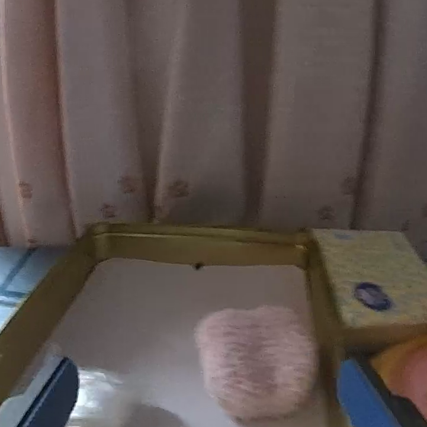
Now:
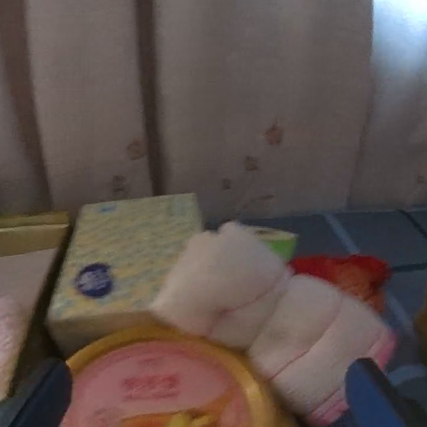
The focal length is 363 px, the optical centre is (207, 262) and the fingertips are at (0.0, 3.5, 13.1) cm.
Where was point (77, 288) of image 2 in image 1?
[360, 301]
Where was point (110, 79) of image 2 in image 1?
[341, 119]
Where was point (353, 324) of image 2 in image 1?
out of view
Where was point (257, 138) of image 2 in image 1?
out of view
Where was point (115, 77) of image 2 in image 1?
[346, 119]
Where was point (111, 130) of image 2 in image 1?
[332, 164]
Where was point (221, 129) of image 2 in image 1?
[414, 179]
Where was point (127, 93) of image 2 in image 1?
[352, 136]
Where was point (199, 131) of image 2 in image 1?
[399, 178]
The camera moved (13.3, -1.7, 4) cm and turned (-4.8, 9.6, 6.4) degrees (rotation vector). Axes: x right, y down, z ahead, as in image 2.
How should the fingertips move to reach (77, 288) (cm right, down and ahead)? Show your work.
Match in image 1: (360, 301)
Lens distortion: too large to triangulate
Depth by eye: about 19.2 cm
Right of the camera: about -7.2 cm
Down from the camera: about 1.4 cm
From the fingertips = (right, down, depth) - fingertips = (-7.2, 1.4, 19.2) - (0.0, 3.5, 13.1) = (-7.2, -2.1, 6.1) cm
Between the fingers? no
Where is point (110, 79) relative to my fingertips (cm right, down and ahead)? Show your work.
Match in image 1: (341, 119)
Lens distortion: too large to triangulate
Depth by eye: about 25.4 cm
Right of the camera: about -7.7 cm
Down from the camera: about -14.6 cm
From the fingertips = (right, down, depth) - fingertips = (-7.7, -14.6, 25.4) - (0.0, 3.5, 13.1) = (-7.7, -18.1, 12.3) cm
Between the fingers? no
